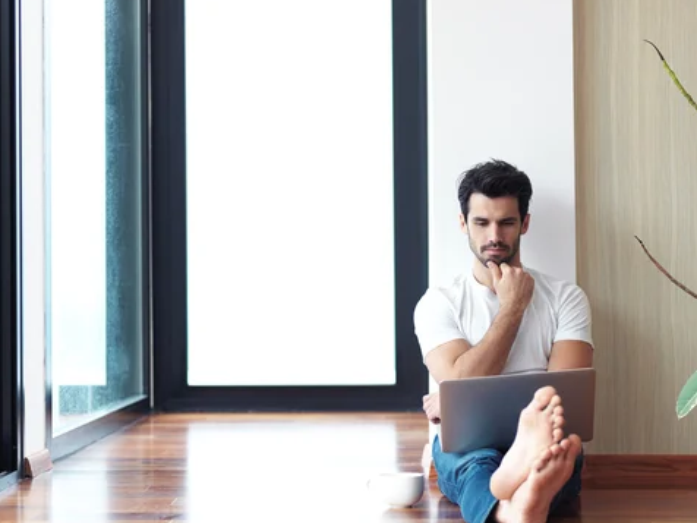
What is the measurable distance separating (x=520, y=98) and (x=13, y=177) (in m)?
1.53

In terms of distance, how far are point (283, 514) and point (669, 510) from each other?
39.4 inches

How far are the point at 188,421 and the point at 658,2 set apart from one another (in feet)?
8.72

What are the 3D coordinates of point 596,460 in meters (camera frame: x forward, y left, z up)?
(3.07, -0.75, -0.60)

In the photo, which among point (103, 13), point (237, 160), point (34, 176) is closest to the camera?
point (34, 176)

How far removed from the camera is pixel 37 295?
3.23m

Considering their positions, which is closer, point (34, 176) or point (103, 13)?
point (34, 176)

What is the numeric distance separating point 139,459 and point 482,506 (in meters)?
1.54

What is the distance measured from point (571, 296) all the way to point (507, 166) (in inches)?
16.1

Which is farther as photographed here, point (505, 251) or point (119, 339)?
point (119, 339)

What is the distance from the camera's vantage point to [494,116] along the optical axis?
308cm

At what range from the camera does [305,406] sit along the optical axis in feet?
16.1

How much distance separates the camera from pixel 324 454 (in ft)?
11.7

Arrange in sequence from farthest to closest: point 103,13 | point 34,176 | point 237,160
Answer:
point 237,160 → point 103,13 → point 34,176

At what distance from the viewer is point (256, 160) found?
5.00m

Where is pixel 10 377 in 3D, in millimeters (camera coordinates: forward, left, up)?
(3025, 1001, -343)

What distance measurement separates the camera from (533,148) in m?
3.07

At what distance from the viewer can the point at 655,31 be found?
3.08m

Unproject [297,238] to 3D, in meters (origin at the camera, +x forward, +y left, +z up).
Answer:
(4.99, 0.25, 0.11)

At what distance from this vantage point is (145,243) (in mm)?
4853

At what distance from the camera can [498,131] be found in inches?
121

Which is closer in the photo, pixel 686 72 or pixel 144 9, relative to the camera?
pixel 686 72

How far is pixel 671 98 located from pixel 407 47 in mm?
2038
